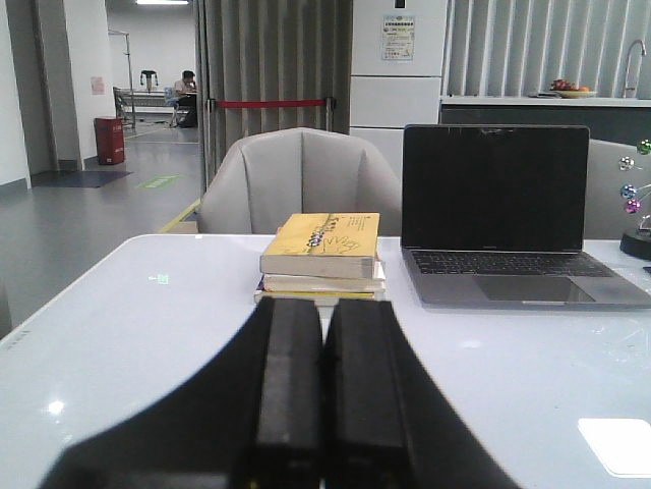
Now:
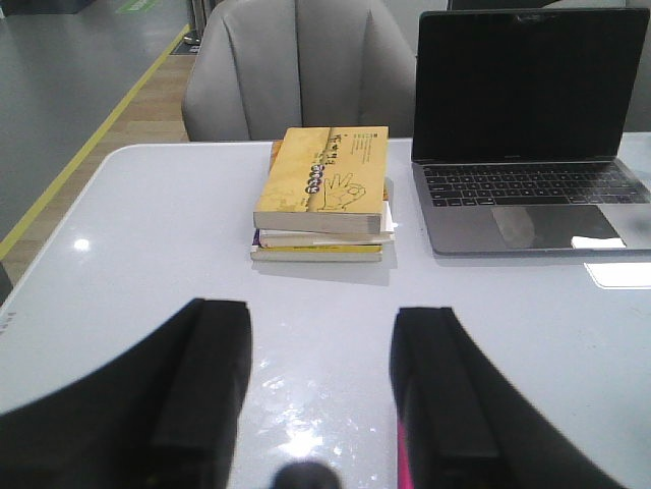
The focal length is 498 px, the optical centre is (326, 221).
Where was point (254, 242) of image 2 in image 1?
[258, 288]
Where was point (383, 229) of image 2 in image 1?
[376, 276]
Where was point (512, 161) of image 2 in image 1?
[490, 250]
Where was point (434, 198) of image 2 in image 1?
[422, 268]
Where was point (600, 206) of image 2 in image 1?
[570, 277]
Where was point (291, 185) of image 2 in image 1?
[294, 242]
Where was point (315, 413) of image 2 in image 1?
hidden
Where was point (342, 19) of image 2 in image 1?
[340, 154]
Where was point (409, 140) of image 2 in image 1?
[398, 236]
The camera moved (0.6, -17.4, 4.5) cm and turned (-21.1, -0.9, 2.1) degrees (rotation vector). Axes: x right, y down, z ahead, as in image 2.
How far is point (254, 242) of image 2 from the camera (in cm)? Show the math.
Same point in image 1: (258, 288)
Lens distortion: small
Without the rotation = (258, 288) rotated by (21.1, 0.9, -2.1) degrees = (264, 104)
Disparity in y = 104 - 242 = -138 px
Pixels from centre = 104 - 221 = -117 px
Depth = (focal length × move down - pixels from centre × move ahead) / disparity = (498 × (-17.4) - (-117) × 4.5) / (-138) = (-8665.2 - (-526.5)) / (-138) = -8138.7 / (-138) = 59.0 cm
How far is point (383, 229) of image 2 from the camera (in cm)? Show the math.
Same point in image 1: (376, 276)
Lens distortion: small
Without the rotation = (376, 276) rotated by (21.1, 0.9, -2.1) degrees = (384, 87)
Disparity in y = 87 - 229 = -142 px
Pixels from centre = 87 - 221 = -134 px
Depth = (focal length × move down - pixels from centre × move ahead) / disparity = (498 × (-17.4) - (-134) × 4.5) / (-142) = (-8665.2 - (-603)) / (-142) = -8062.2 / (-142) = 56.8 cm
